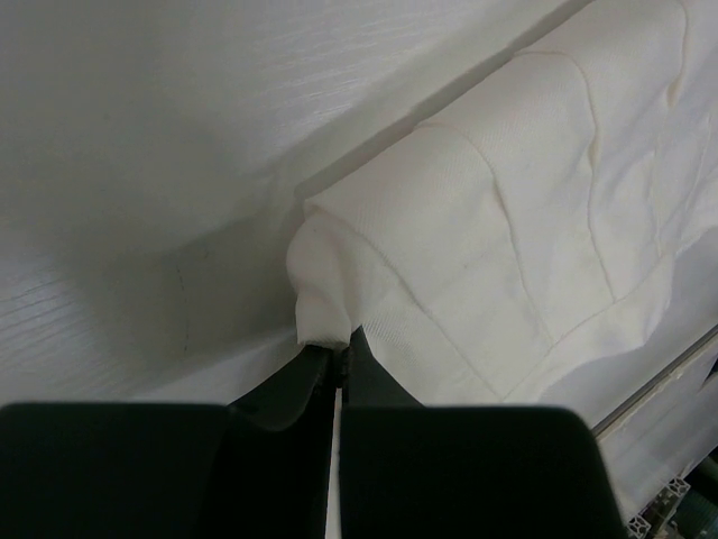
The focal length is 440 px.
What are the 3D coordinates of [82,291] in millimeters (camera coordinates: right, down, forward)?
(-68, 4, 107)

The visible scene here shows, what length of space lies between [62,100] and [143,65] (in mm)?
17

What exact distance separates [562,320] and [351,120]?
6.54 inches

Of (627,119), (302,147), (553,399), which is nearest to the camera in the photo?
(302,147)

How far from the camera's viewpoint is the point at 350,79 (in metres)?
0.12

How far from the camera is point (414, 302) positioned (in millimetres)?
160

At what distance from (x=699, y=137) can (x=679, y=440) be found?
619 millimetres

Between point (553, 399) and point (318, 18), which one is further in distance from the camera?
point (553, 399)

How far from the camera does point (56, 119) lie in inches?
3.49

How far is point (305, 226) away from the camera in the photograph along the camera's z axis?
130 millimetres

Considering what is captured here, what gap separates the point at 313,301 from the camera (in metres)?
0.13

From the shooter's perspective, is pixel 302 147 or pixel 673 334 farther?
pixel 673 334

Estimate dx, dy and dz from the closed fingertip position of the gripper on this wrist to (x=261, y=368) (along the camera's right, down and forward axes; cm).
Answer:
(-2.7, 1.6, 0.1)

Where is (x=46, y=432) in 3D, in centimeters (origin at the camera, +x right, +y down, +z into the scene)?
(-2.3, 1.2, 3.3)

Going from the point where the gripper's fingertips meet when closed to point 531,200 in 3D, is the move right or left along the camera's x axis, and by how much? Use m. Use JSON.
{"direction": "right", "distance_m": 0.072}

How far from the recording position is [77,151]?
9.3cm

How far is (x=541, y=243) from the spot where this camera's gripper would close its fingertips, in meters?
0.10

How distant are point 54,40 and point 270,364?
105 mm

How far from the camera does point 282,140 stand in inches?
4.57

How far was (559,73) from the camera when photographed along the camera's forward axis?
0.484 feet

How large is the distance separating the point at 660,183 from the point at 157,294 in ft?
0.77

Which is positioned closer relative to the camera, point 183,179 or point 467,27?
point 183,179

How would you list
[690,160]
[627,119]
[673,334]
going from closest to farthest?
1. [627,119]
2. [690,160]
3. [673,334]

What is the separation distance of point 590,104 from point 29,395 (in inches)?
7.78

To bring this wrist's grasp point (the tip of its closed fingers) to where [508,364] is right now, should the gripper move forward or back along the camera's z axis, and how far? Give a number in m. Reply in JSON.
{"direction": "forward", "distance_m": 0.070}

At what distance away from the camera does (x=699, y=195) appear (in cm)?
25.4

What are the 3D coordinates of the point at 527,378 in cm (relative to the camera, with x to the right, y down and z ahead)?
(9.2, 5.7, 23.8)
